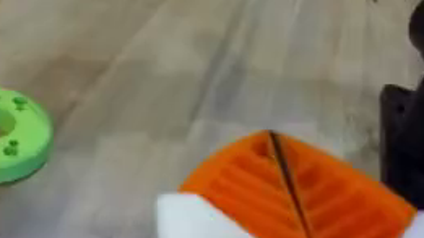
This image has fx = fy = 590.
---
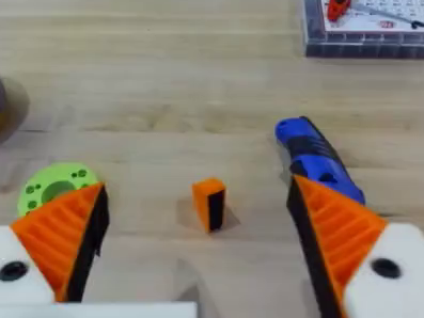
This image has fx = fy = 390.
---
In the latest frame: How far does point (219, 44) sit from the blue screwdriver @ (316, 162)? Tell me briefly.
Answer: The blue screwdriver @ (316, 162) and point (219, 44) are 24.4 centimetres apart.
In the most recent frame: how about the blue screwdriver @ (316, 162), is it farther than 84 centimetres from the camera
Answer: Nope
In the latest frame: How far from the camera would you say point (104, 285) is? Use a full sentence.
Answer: Relative to the camera, point (104, 285) sits at a depth of 38.3 centimetres.
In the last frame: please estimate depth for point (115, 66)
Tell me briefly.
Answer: The camera sees point (115, 66) at a depth of 53.8 centimetres.
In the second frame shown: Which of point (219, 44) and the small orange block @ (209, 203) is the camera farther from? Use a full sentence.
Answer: Between the small orange block @ (209, 203) and point (219, 44), the one that lies farther from the camera is point (219, 44).
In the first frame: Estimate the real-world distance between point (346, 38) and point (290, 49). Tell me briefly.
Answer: Going straight from point (346, 38) to point (290, 49) covers 9.2 centimetres.
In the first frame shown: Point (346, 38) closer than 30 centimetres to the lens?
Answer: Nope
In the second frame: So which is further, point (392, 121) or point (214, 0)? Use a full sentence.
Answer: Given point (392, 121) and point (214, 0), the farther one from the lens is point (214, 0).
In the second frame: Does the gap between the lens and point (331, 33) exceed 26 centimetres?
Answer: Yep
